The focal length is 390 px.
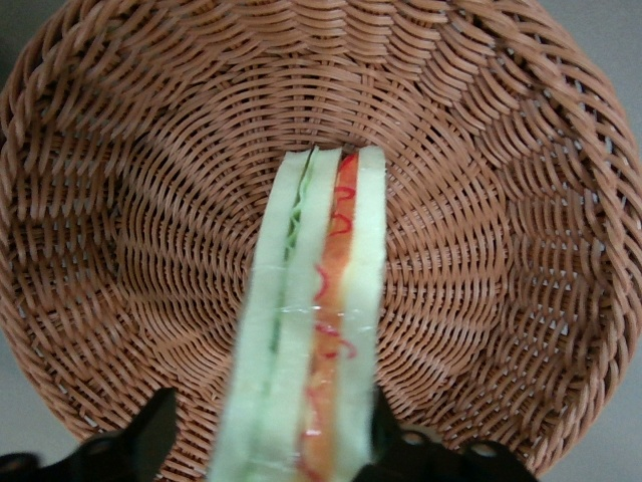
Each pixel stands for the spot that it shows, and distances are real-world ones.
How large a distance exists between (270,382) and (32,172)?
139 millimetres

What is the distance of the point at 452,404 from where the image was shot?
0.217 meters

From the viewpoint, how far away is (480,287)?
0.204 meters

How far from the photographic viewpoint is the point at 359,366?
137mm

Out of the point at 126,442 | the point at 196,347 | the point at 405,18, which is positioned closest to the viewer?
the point at 126,442

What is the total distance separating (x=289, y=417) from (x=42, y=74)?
15.7cm

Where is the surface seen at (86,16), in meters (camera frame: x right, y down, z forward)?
(-0.087, -0.084, 0.142)

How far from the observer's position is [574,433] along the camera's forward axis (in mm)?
176

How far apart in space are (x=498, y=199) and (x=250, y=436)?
0.495 feet

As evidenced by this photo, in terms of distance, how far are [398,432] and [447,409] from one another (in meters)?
0.120

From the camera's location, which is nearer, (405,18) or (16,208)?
(405,18)

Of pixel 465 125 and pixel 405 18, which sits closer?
pixel 405 18

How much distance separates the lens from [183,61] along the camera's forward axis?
171mm

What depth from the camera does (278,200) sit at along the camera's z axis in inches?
6.58

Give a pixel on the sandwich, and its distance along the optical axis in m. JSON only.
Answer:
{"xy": [272, 426], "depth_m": 0.132}

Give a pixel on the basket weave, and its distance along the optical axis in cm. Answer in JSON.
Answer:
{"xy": [129, 230], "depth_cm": 20.9}

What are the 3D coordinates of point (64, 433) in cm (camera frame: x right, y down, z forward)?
(-18.7, 13.5, 27.9)

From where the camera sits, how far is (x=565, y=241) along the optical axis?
172 mm

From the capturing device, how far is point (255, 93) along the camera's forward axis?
0.598ft
